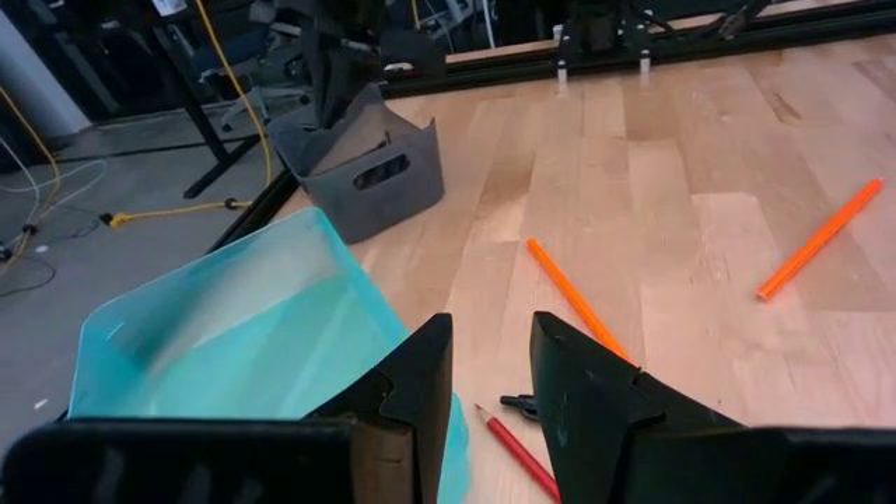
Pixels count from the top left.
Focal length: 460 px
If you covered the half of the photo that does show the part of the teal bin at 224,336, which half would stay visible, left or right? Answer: Right.
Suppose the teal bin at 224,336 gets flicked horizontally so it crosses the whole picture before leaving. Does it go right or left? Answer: Right.
